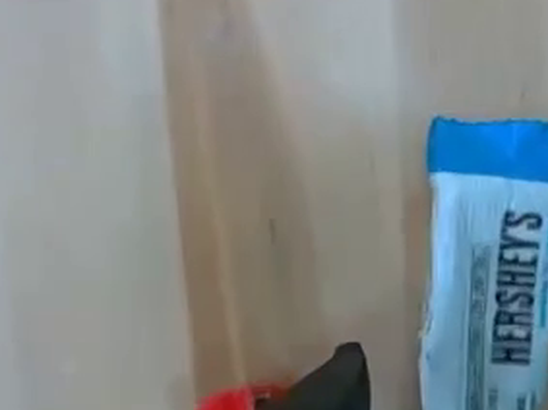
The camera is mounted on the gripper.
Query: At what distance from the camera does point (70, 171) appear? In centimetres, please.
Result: Around 14.0 cm.
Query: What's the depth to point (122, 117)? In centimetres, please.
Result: 13.8 cm or so.
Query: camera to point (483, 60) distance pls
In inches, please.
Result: That's 5.1 in.
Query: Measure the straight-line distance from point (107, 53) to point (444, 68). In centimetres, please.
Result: About 6.8 cm, straight-line.
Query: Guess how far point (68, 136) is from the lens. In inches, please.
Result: It's 5.5 in away.
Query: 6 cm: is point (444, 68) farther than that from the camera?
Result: yep
